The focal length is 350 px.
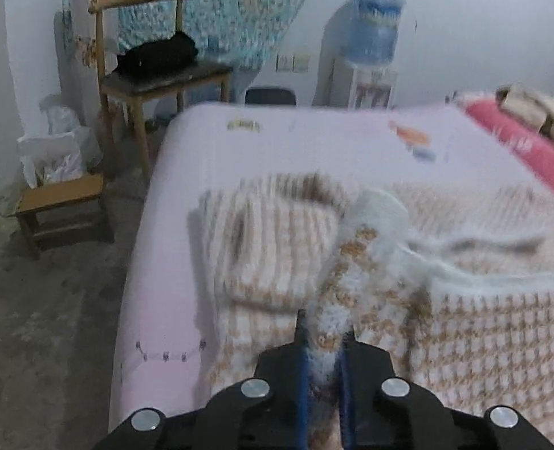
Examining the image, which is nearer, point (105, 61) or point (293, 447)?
point (293, 447)

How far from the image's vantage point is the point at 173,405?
0.21m

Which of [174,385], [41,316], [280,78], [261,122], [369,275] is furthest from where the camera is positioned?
[280,78]

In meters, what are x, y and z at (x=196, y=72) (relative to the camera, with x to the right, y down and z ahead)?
(-0.293, -0.534, 1.127)

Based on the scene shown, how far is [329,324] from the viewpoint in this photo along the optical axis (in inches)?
4.07

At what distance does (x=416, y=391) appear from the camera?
7.1 cm

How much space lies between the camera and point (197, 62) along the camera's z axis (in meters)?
1.22

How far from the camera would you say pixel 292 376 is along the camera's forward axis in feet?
0.28

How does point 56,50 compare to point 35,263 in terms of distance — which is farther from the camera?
point 56,50

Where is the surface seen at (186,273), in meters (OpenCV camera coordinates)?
(-0.083, 0.043, 0.309)

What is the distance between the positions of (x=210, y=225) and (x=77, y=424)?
0.64 metres

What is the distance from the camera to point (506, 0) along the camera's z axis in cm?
156.8

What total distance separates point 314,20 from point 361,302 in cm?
191.4

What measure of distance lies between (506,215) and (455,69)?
1990 mm

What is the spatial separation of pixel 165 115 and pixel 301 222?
1667mm

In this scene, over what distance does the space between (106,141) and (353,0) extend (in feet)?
4.67

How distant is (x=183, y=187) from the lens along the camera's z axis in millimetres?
418

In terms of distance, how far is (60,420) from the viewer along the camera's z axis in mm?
588

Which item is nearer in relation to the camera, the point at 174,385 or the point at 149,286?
the point at 174,385

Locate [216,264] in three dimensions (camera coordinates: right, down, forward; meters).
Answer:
(-0.051, 0.033, 0.289)

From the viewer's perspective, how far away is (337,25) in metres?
1.68

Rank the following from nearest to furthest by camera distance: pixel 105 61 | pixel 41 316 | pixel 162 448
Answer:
pixel 162 448
pixel 41 316
pixel 105 61

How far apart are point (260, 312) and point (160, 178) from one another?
0.922ft
